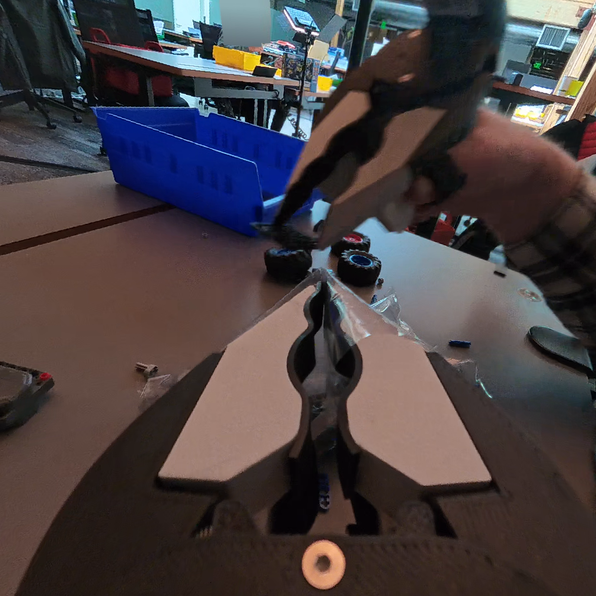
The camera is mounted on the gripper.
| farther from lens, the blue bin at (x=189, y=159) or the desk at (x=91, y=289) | the blue bin |
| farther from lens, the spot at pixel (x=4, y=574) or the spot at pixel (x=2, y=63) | the spot at pixel (x=2, y=63) |
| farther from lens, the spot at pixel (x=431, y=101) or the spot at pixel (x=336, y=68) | the spot at pixel (x=336, y=68) |
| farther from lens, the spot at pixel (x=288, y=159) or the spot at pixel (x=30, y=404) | the spot at pixel (x=288, y=159) |
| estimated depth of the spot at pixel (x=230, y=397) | 3.2 in |
